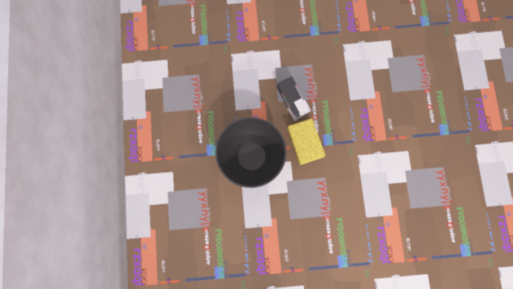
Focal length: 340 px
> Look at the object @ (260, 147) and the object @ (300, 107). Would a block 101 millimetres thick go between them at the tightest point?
No
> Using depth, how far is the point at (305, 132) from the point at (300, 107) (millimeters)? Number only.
55
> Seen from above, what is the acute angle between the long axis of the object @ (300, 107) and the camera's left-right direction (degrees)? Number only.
63
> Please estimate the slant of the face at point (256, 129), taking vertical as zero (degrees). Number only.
30
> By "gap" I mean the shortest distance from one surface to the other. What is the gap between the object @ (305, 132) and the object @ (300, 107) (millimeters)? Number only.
10
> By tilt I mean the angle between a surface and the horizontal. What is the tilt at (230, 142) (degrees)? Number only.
57
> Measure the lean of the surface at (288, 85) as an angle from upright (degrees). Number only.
90
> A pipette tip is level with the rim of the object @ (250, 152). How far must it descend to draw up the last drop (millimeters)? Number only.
73
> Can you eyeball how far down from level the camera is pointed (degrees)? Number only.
81
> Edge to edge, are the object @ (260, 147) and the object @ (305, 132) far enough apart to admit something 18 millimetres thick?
Yes
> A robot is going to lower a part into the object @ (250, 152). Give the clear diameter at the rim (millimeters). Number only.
135
